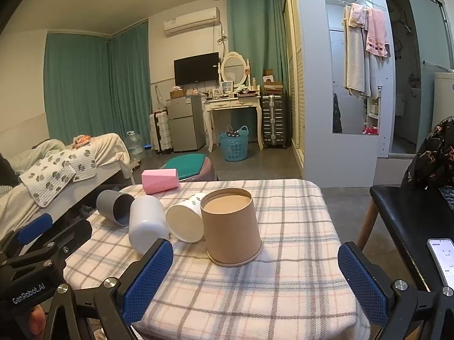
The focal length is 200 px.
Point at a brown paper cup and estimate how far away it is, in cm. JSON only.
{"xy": [232, 234], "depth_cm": 25.1}
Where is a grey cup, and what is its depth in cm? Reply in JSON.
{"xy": [112, 205], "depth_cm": 33.0}
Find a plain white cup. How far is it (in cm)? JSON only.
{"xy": [184, 218], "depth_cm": 30.3}
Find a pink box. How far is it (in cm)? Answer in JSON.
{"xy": [155, 180], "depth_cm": 47.8}
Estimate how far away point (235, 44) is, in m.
2.358
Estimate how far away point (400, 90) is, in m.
2.011
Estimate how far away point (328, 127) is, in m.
1.323
